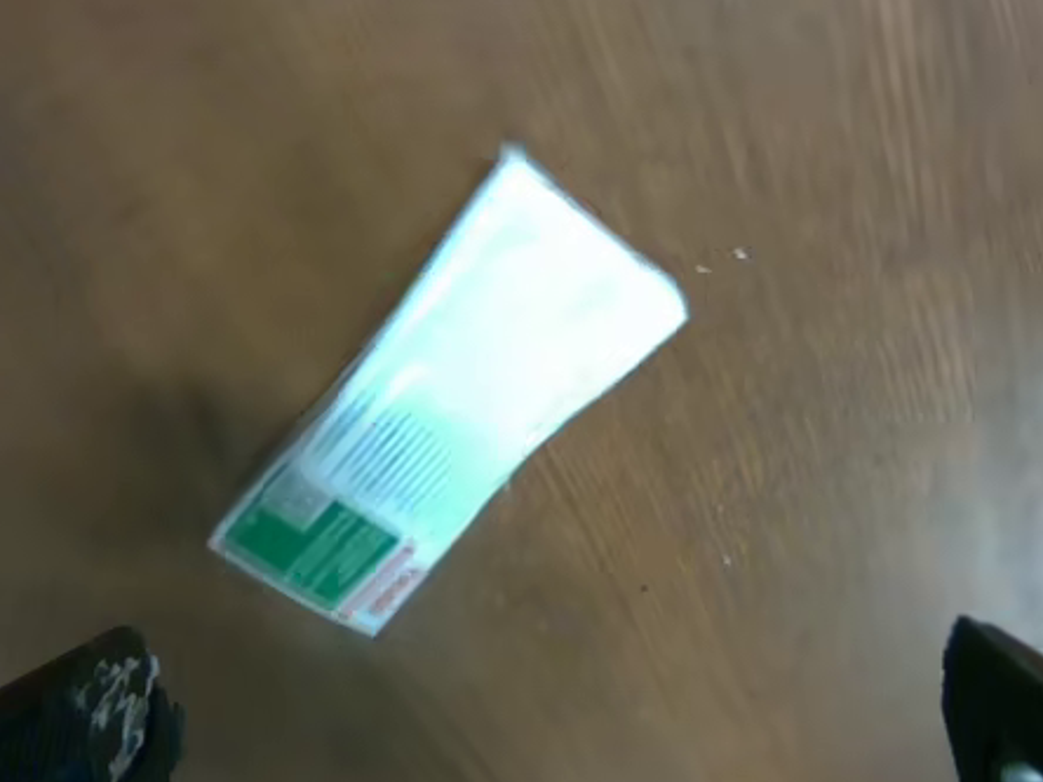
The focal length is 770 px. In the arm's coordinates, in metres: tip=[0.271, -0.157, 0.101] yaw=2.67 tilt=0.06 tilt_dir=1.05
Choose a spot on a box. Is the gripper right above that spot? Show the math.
Box: at (449, 395)
Where the gripper would land: (522, 376)
Error right in the image: about -0.016 m
Error up in the image: about -0.005 m
Image right, in the arm's axes = (cos(yaw), sin(yaw)) = (cos(2.67), sin(2.67)) = (-0.891, 0.454)
Image up, in the arm's axes = (-sin(yaw), cos(yaw)) = (-0.454, -0.891)
Move = error right * image right + error up * image up = -0.016 * (-0.891, 0.454) + (-0.005) * (-0.454, -0.891) = (0.017, -0.003) m
Goal = tip + move = (0.271, -0.157) + (0.017, -0.003) = (0.288, -0.160) m
Length of the move = sqrt(0.017^2 + (-0.003)^2) = 0.017 m
Lined up (within 0.02 m)? 0.017 < 0.02, so yes
